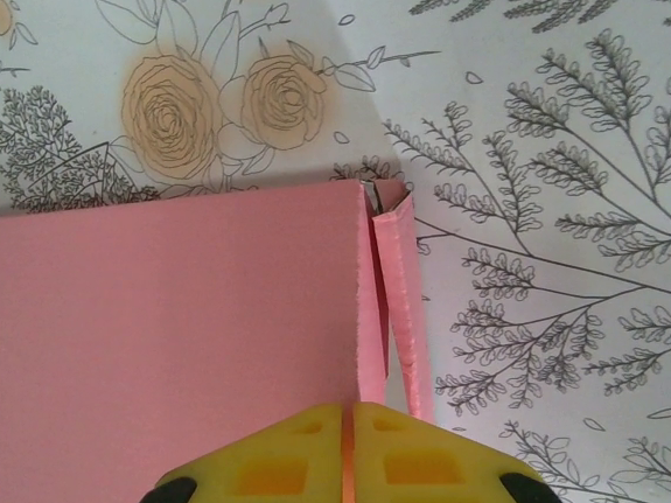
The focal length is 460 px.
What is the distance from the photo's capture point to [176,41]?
0.452 feet

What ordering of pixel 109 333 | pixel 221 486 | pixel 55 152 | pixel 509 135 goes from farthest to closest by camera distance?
pixel 55 152
pixel 109 333
pixel 509 135
pixel 221 486

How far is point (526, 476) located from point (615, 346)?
71 millimetres

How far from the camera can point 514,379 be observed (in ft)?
0.423

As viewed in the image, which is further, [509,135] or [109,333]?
[109,333]

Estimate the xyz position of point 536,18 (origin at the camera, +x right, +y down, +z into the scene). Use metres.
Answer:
(0.046, -0.053, 0.102)

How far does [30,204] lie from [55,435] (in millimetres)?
91

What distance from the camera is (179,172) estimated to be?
15.2 cm

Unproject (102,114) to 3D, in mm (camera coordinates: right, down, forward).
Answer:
(-80, -47, 156)

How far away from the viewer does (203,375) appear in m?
0.133

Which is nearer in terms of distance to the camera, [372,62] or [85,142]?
[372,62]

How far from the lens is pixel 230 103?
13.7 centimetres

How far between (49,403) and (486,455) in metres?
0.151

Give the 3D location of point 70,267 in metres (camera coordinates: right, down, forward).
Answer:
(-0.087, 0.005, 0.150)

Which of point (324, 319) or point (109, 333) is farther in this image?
point (109, 333)

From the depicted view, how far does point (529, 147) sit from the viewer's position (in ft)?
0.362

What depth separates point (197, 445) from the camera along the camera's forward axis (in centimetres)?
13.5

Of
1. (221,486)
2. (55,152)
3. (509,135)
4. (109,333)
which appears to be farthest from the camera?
(55,152)

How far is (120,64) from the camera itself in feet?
0.485

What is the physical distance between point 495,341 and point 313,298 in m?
0.053

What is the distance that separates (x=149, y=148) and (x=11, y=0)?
0.072 meters

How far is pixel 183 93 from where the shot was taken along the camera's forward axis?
14.2cm
